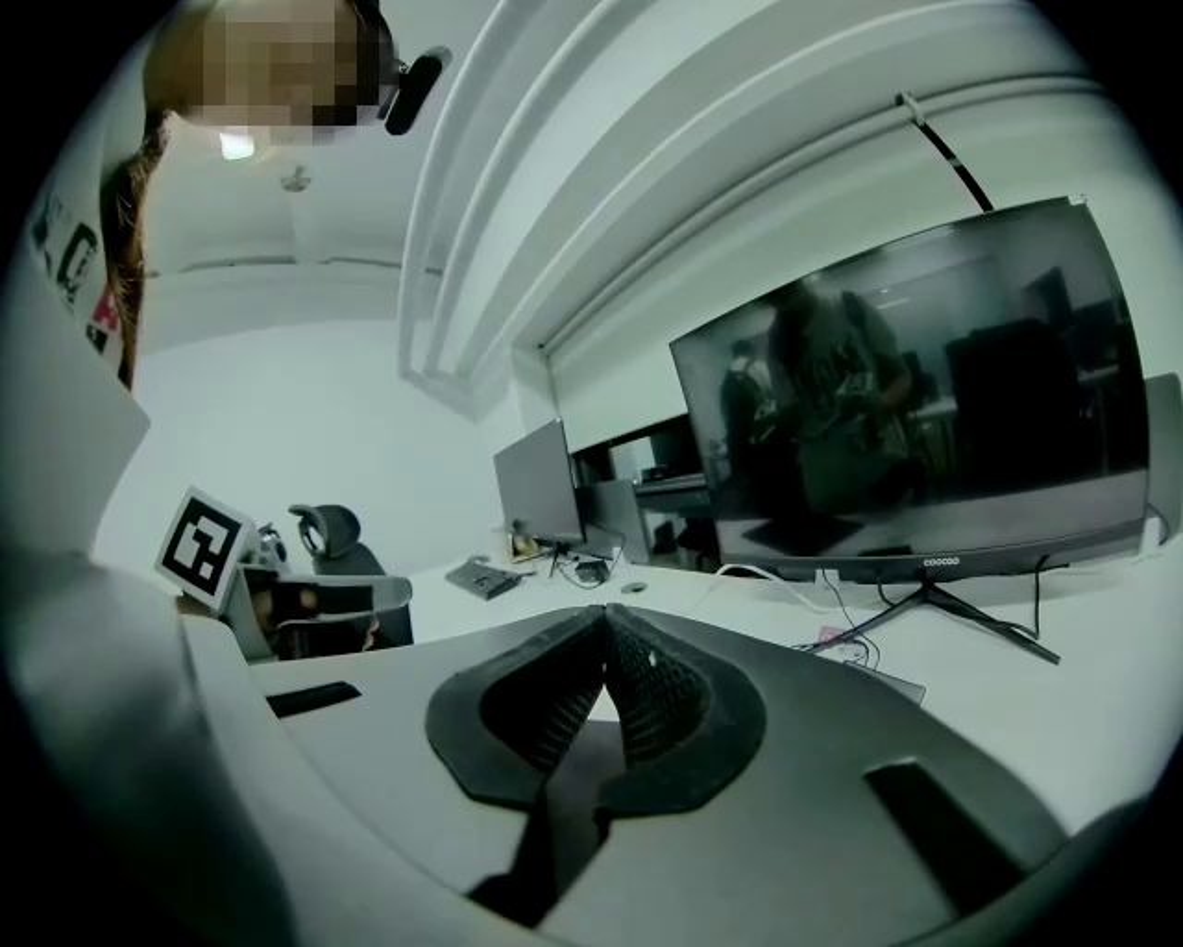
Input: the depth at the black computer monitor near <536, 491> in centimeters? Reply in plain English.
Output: The depth of the black computer monitor near <536, 491> is 92.0 centimetres.
